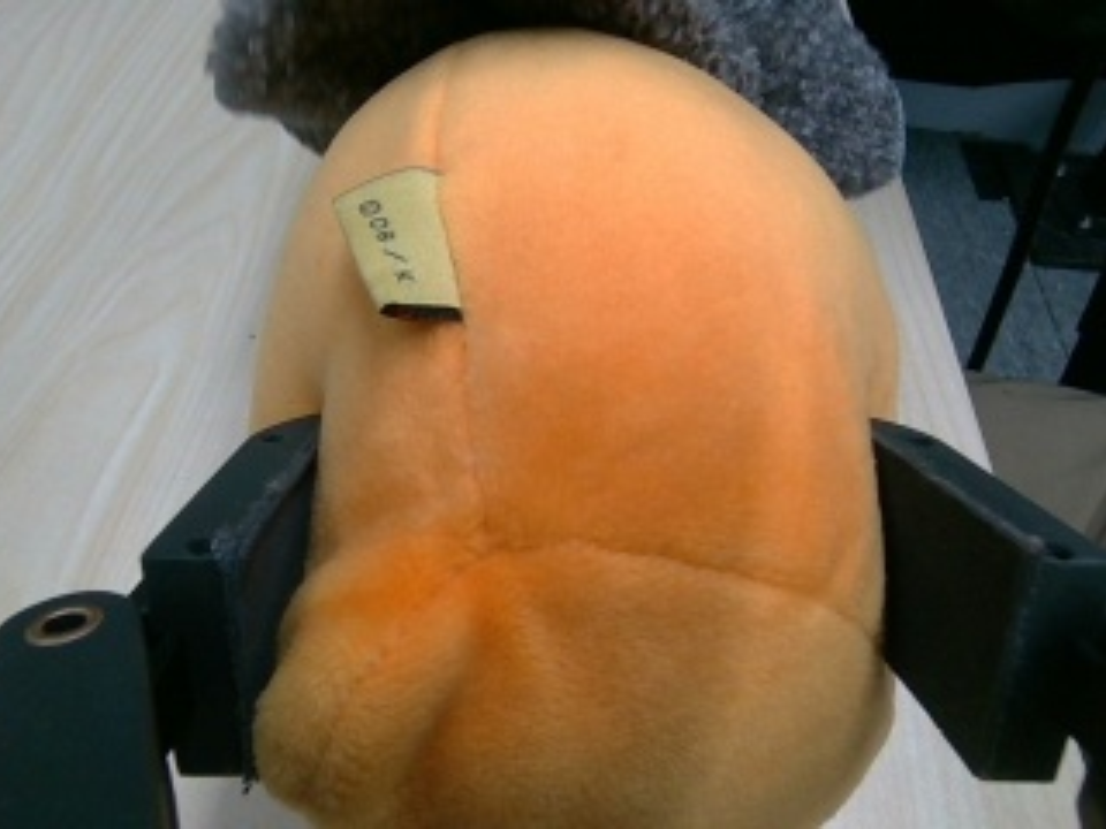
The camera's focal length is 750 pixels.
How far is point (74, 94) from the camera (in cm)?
31.4
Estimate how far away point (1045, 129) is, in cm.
131.1
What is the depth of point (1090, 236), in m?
1.189
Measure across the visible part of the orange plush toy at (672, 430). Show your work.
Real span ≈ 5.9 cm
Edges: (323, 430), (869, 430)
Span in the image = 869 - 323 = 546 px
